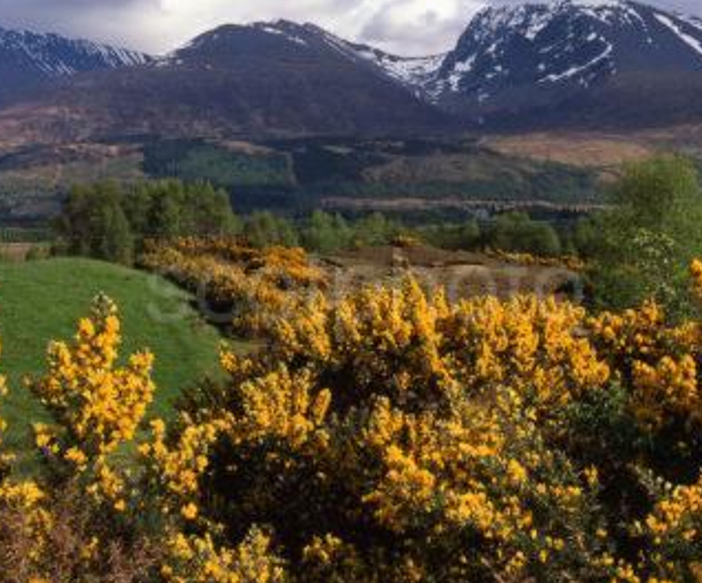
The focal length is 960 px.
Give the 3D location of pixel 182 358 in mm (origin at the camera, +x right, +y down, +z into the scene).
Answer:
(-7228, 2918, 41212)

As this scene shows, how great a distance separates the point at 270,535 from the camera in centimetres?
1204

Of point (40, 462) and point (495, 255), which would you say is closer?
point (40, 462)

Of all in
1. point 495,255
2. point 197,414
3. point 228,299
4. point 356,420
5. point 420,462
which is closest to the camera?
point 420,462

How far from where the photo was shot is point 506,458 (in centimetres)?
923

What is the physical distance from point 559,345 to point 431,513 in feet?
19.9

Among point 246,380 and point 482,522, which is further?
point 246,380

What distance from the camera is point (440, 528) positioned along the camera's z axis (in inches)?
355

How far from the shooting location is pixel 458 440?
10.3 metres

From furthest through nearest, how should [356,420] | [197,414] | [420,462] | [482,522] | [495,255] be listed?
[495,255], [197,414], [356,420], [420,462], [482,522]

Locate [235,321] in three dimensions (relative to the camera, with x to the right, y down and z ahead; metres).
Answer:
(-5.56, 1.47, 46.16)

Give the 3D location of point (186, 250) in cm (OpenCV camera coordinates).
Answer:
(-1100, -269, 6447)

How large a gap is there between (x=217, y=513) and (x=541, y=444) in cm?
513

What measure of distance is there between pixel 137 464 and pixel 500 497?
4638 millimetres

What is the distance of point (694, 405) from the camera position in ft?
33.1

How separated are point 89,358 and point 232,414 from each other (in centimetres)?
374

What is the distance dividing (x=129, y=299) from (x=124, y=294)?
70 cm

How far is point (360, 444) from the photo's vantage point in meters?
12.1

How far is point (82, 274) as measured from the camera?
49.1 m

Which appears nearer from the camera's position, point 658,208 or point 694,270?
point 694,270

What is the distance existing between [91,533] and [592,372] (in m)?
6.89

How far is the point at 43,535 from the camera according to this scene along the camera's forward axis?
10.4 metres

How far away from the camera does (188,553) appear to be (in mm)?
10119
